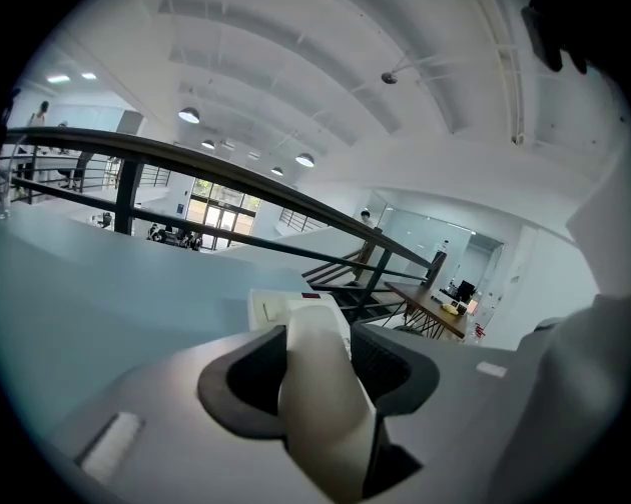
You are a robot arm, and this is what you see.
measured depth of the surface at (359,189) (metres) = 3.59
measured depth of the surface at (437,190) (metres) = 2.05
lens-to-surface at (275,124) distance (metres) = 3.82
